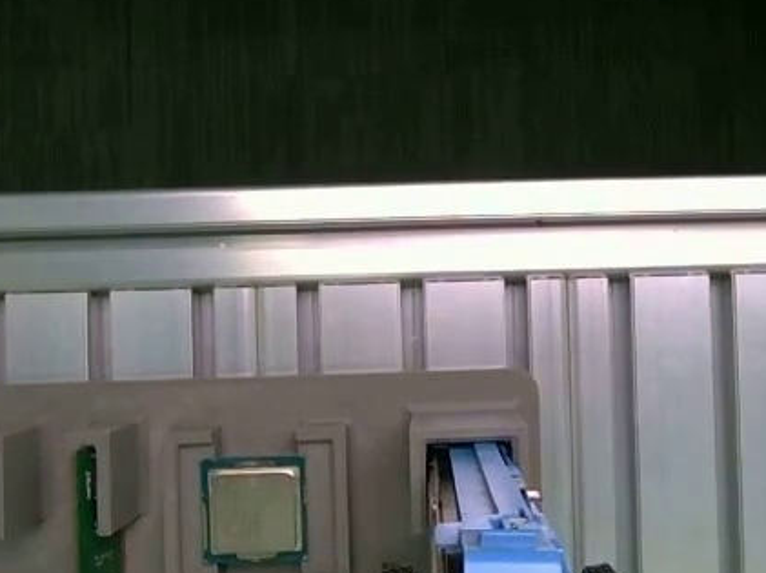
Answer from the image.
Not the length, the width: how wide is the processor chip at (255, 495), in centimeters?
Maybe 3.5 cm.
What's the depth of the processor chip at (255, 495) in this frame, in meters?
Somewhere near 0.251 m.
